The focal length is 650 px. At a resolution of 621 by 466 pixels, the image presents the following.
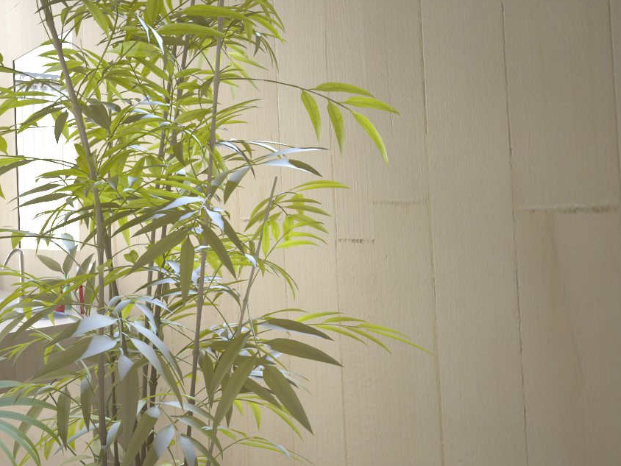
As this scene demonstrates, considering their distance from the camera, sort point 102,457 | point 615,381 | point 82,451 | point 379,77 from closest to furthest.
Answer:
1. point 102,457
2. point 615,381
3. point 379,77
4. point 82,451

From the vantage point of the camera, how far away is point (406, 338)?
136 cm

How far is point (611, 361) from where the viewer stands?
106 cm

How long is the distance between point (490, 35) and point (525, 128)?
0.61ft

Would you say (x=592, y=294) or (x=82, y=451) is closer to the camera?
(x=592, y=294)

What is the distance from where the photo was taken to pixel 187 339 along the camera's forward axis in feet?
6.44

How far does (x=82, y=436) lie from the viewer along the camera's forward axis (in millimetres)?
2222

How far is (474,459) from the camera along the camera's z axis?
1257 mm

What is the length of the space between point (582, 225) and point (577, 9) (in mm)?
352

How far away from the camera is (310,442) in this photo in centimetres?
159

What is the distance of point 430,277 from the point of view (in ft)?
4.27

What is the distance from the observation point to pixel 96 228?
0.92 m

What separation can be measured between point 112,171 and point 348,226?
0.59m

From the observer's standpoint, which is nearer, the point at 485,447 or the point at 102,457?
the point at 102,457

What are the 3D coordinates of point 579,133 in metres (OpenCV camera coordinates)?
(0.44, -0.16, 1.06)

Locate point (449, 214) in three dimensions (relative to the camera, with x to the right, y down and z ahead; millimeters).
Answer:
(268, -36, 1257)

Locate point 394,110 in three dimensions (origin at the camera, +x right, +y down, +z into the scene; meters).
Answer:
(0.12, -0.17, 0.91)

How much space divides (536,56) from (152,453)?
0.87 meters

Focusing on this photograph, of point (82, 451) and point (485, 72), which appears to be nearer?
point (485, 72)

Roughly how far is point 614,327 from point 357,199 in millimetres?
578

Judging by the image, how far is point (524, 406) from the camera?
1.17 meters

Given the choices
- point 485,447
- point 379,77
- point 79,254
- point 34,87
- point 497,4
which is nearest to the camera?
point 497,4

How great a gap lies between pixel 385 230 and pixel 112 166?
60cm
